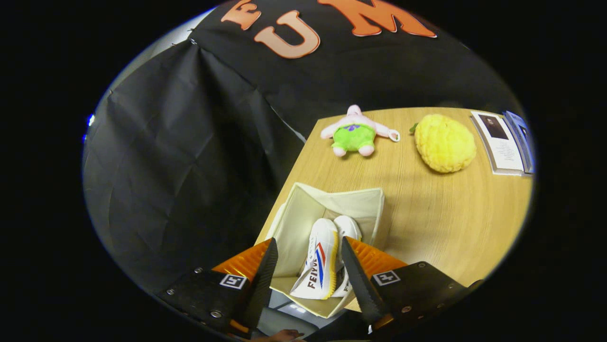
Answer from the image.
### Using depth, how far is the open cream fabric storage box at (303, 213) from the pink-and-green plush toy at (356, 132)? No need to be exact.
The distance of the open cream fabric storage box at (303, 213) from the pink-and-green plush toy at (356, 132) is about 13 inches.

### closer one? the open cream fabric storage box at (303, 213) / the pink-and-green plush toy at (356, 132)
Comparing the open cream fabric storage box at (303, 213) and the pink-and-green plush toy at (356, 132), the smaller distance from the camera belongs to the open cream fabric storage box.

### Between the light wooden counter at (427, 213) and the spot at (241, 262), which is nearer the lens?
When the spot at (241, 262) and the light wooden counter at (427, 213) are compared by distance to the camera, the closer is the spot at (241, 262).

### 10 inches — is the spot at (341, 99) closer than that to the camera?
no

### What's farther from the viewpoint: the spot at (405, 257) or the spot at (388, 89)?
Between the spot at (405, 257) and the spot at (388, 89), the one lying at greater depth is the spot at (388, 89).

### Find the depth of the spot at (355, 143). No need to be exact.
The range from the camera to the spot at (355, 143) is 19 inches.

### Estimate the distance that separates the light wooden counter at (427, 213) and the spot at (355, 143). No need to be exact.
The 3D distance between the light wooden counter at (427, 213) and the spot at (355, 143) comes to 13 inches.

